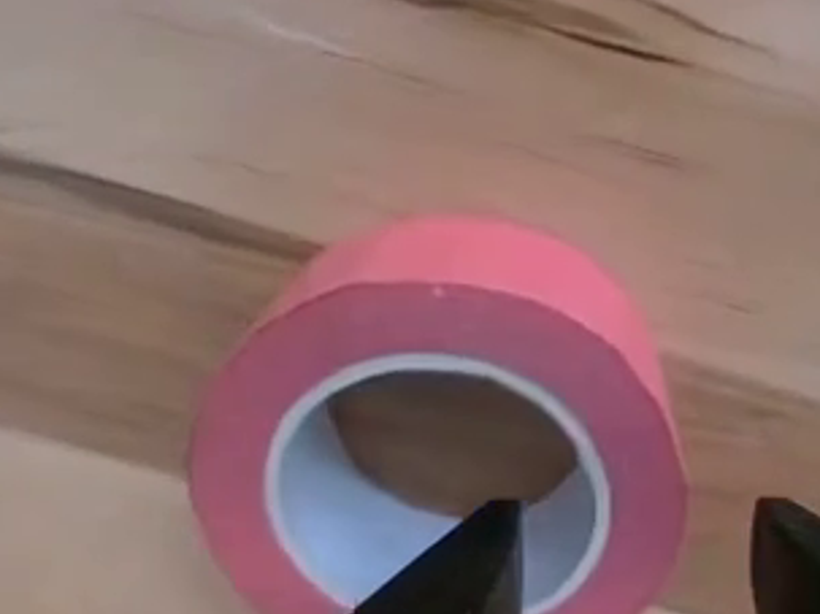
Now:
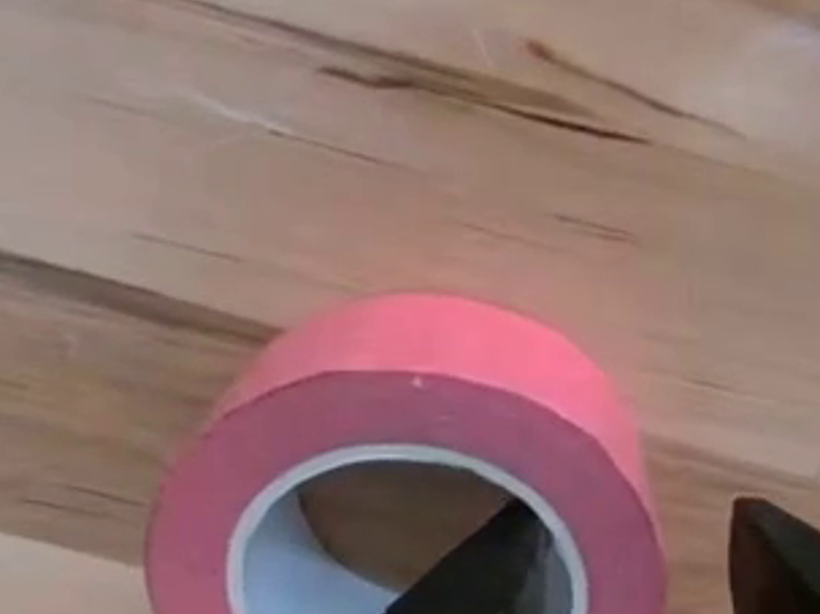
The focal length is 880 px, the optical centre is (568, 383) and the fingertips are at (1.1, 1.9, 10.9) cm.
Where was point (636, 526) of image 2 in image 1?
[659, 446]
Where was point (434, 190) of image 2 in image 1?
[480, 112]
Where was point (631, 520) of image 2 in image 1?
[656, 440]
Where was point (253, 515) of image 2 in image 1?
[289, 423]
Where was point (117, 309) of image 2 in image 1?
[172, 225]
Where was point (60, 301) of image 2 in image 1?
[117, 217]
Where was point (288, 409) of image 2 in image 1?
[324, 319]
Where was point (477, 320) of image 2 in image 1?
[518, 238]
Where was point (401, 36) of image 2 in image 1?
out of view
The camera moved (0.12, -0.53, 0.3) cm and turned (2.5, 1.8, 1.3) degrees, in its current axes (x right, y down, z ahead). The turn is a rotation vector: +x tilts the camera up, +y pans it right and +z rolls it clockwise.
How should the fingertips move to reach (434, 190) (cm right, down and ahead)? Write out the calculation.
Match in image 1: (480, 112)
Lens distortion: small
Corrected for the turn = (480, 112) rotated by (-2.5, -1.8, -1.3) degrees = (448, 155)
Shift in y = 155 − 190 = -35 px
Pixels from centre = 155 − 383 = -228 px
Depth = (focal length × move down − pixels from centre × move ahead) ÷ shift = (880 × (-0.53) − (-228) × 0.3) ÷ (-35) = (-466.4 − (-68.4)) ÷ (-35) = -398 ÷ (-35) = 11.4 cm
Right of the camera = (x − centre x) × depth ÷ focal length = (434 − 568) × 11.4 ÷ 880 = -1.7 cm
Down from the camera = (y − centre y) × depth ÷ focal length = (190 − 383) × 11.4 ÷ 880 = -2.5 cm
Offset = (right, down, depth) − fingertips = (-1.7, -2.5, 11.4) − (1.1, 1.9, 10.9) = (-2.8, -4.4, 0.5) cm
Between the fingers? no
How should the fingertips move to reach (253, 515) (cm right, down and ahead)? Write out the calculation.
Match in image 1: (289, 423)
Lens distortion: small
Corrected for the turn = (289, 423) rotated by (-2.5, -1.8, -1.3) degrees = (259, 469)
Shift in y = 469 − 515 = -46 px
Pixels from centre = 469 − 383 = 86 px
Depth = (focal length × move down − pixels from centre × move ahead) ÷ shift = (880 × (-0.53) − 86 × 0.3) ÷ (-46) = (-466.4 − 25.8) ÷ (-46) = -492.2 ÷ (-46) = 10.7 cm
Right of the camera = (x − centre x) × depth ÷ focal length = (253 − 568) × 10.7 ÷ 880 = -3.8 cm
Down from the camera = (y − centre y) × depth ÷ focal length = (515 − 383) × 10.7 ÷ 880 = 1.6 cm
Offset = (right, down, depth) − fingertips = (-3.8, 1.6, 10.7) − (1.1, 1.9, 10.9) = (-4.9, -0.3, -0.2) cm
Between the fingers? maybe
